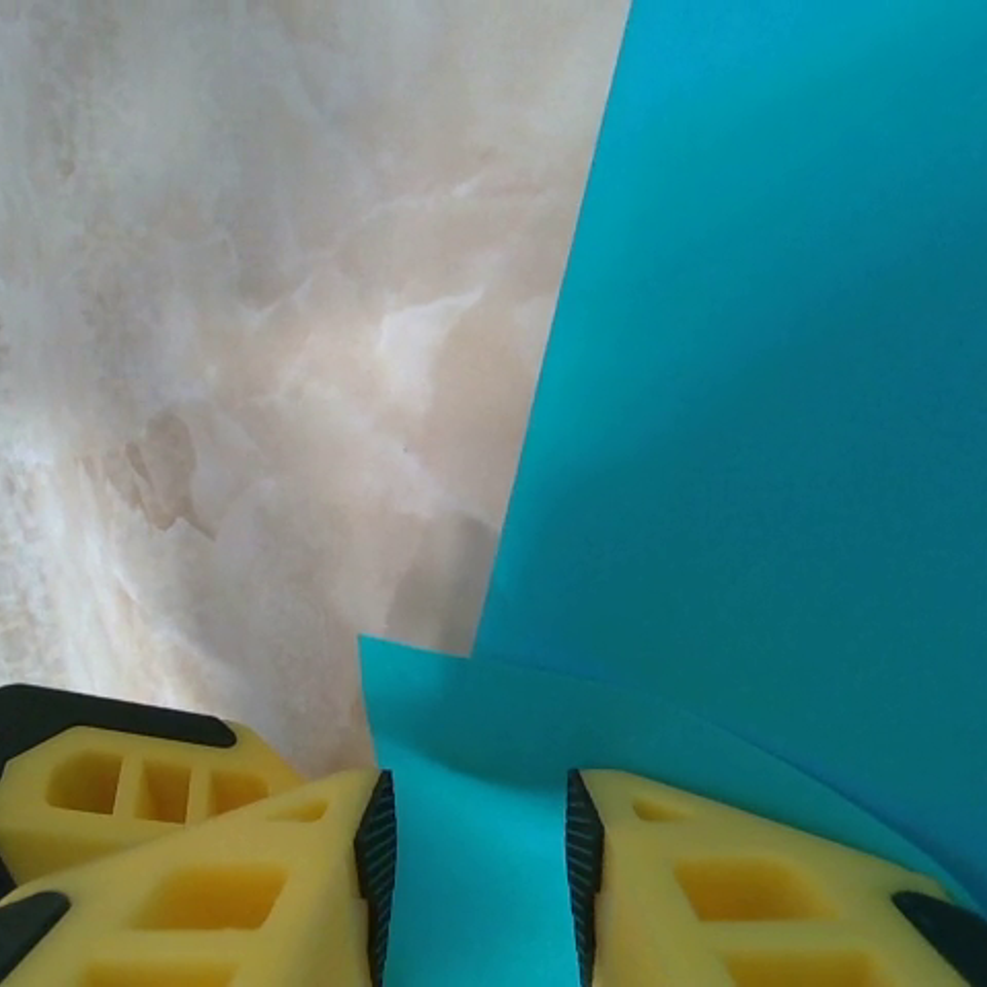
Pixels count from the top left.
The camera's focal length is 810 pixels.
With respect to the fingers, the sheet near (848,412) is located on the right.
